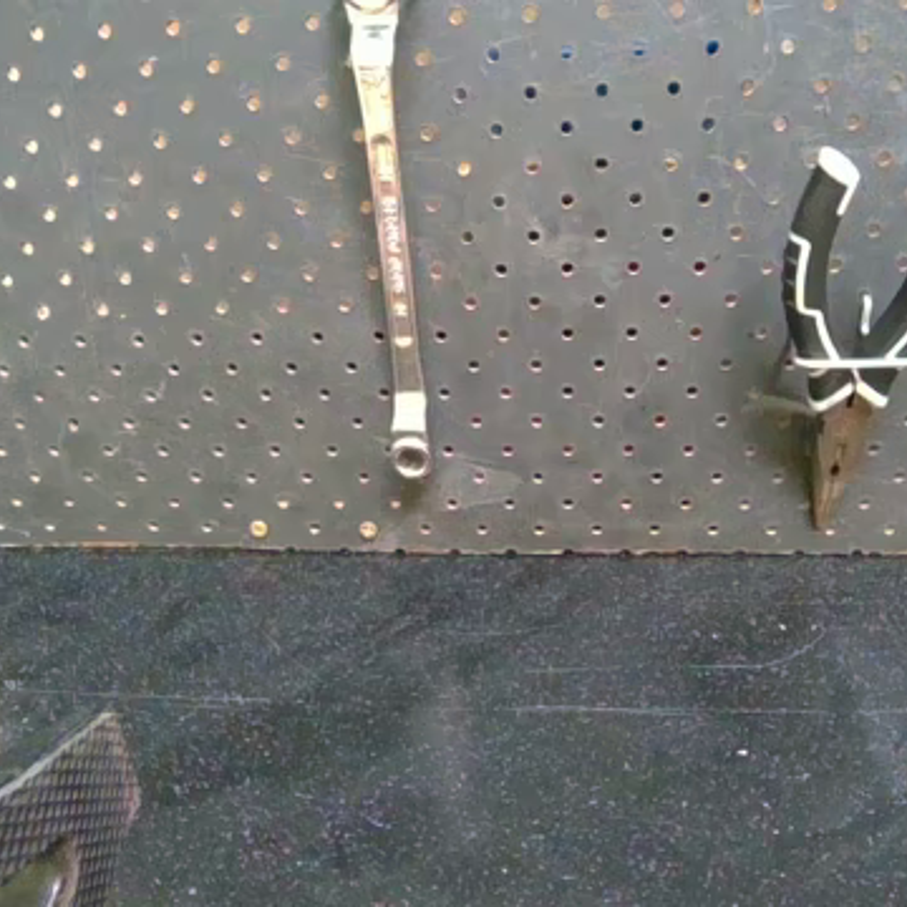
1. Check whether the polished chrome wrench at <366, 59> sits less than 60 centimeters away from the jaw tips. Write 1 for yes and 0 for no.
1
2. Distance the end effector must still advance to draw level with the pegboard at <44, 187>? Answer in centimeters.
25.6 centimeters
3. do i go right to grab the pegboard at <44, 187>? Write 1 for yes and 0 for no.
0
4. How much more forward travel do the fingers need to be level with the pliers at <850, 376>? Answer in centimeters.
22.0 centimeters
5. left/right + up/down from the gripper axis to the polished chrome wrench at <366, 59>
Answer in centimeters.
left 6.4 centimeters; up 7.1 centimeters
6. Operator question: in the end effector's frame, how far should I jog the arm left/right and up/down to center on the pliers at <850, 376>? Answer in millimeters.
right 114 millimeters; down 34 millimeters
